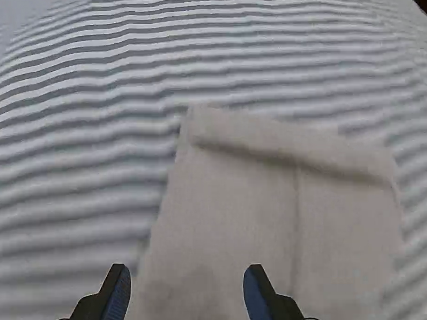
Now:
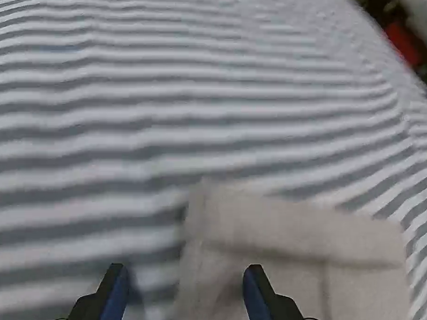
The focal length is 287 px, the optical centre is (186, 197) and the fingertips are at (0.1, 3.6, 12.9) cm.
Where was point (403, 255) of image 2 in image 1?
[397, 178]
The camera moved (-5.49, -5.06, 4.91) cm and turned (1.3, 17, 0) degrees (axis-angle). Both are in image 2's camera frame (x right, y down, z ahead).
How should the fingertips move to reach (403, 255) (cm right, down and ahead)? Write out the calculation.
Match in image 1: (397, 178)
Lens distortion: too large to triangulate
Depth ≈ 15.8 cm
Right of the camera ≈ 15.5 cm
Down from the camera ≈ 4.1 cm
From the fingertips = (right, down, depth) - fingertips = (15.5, 4.1, 15.8) - (0.1, 3.6, 12.9) = (15.4, 0.5, 2.9) cm
Between the fingers? no
